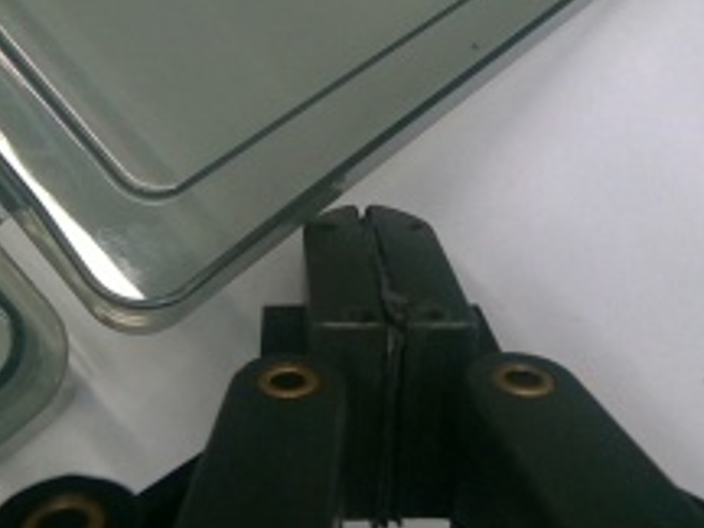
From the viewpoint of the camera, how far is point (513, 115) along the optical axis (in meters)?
0.129

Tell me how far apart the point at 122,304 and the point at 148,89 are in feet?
0.118

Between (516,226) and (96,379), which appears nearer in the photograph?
(96,379)

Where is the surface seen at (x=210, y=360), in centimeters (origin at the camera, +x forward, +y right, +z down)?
(10.7, -2.1, 1.4)

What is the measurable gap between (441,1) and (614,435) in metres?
0.092

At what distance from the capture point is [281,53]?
12.1 cm

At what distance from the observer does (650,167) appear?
5.17 inches

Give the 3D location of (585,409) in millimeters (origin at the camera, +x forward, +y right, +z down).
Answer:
(69, 22, 13)

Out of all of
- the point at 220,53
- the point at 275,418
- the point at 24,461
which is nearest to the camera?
the point at 275,418

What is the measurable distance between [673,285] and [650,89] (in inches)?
1.50

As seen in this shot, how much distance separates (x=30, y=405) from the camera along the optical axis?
0.325ft

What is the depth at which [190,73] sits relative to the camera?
0.116 meters

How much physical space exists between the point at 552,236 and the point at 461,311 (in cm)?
5.0

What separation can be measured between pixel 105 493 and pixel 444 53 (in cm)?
9.7

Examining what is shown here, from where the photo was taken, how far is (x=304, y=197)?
0.349 ft

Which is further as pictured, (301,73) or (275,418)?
(301,73)

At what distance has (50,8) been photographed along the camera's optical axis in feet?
0.369

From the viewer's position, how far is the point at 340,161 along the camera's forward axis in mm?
116

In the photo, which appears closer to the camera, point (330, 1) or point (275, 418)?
point (275, 418)

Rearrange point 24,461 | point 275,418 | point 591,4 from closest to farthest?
1. point 275,418
2. point 24,461
3. point 591,4

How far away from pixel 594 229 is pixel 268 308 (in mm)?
62

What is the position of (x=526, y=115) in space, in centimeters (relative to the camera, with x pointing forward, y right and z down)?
(12.9, 3.1, -2.7)

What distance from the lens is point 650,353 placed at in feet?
0.399
